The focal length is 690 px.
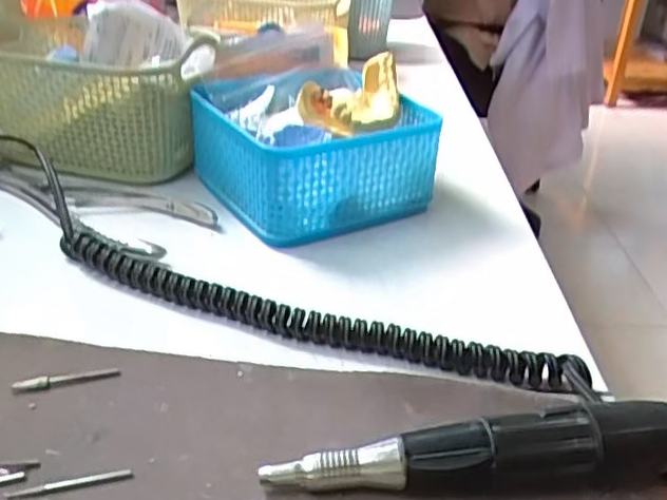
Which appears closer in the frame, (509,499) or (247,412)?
(509,499)

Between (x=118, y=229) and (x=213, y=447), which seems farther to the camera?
(x=118, y=229)

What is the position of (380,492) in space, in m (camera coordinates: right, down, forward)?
(0.017, 0.088, 0.253)

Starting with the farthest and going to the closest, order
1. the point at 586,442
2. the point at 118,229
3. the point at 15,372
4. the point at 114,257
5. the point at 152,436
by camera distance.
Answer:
the point at 118,229, the point at 114,257, the point at 15,372, the point at 152,436, the point at 586,442

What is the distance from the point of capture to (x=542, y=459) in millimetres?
248

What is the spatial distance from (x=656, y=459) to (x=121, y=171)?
1.191ft

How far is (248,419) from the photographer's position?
28.9cm

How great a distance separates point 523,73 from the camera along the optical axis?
1726mm

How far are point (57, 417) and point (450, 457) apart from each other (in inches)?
6.25

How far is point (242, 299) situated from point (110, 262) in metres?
0.080

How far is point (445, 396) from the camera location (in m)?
0.294

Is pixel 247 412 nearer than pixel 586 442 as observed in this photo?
No

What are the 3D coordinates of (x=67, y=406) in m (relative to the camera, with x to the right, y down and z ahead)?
(-0.111, 0.065, 0.289)

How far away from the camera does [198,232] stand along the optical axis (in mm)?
431

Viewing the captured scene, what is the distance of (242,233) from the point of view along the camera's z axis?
16.96 inches

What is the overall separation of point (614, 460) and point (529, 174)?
1791mm

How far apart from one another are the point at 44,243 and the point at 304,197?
0.500ft

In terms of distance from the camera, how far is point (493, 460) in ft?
0.811

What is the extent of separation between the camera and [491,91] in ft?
5.996

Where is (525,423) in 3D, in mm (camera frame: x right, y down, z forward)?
(70, 64, 255)

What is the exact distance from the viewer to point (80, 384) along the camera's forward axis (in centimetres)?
29.9

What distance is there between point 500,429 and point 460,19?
1.536 meters

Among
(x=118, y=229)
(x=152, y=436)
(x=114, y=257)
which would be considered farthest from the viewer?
(x=118, y=229)
